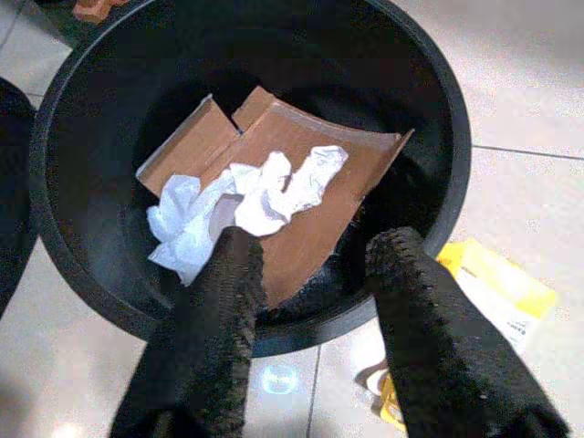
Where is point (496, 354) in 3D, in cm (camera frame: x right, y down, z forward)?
(3.4, 2.3, 6.0)

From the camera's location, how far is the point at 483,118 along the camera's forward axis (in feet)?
1.506

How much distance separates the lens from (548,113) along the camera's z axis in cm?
45.4

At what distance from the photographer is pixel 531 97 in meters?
0.463

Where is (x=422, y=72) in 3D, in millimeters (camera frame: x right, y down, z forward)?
(81, -87, 222)

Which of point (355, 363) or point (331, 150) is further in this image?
point (355, 363)

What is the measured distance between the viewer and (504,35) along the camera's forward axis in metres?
0.496

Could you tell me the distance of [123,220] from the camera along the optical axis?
284 mm

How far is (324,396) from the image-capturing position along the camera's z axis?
1.222 feet

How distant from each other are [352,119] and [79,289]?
241 millimetres

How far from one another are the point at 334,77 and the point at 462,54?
29.5 cm

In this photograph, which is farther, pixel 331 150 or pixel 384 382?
pixel 384 382

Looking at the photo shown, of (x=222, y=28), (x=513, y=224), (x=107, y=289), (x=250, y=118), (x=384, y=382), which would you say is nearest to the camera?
(x=107, y=289)

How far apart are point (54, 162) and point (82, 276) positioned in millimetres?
77

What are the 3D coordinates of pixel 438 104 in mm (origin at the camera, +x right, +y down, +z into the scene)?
(88, -65, 214)

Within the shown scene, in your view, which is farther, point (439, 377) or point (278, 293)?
point (278, 293)

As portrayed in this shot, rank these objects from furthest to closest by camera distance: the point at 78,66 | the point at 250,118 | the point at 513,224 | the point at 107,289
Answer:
the point at 513,224
the point at 250,118
the point at 78,66
the point at 107,289

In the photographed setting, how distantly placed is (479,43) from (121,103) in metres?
0.471

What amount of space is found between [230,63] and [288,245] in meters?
0.161

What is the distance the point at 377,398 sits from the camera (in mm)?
363

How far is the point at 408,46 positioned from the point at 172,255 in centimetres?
21.7

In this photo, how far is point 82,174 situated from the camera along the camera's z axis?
0.246 metres

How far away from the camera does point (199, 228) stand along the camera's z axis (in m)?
0.277
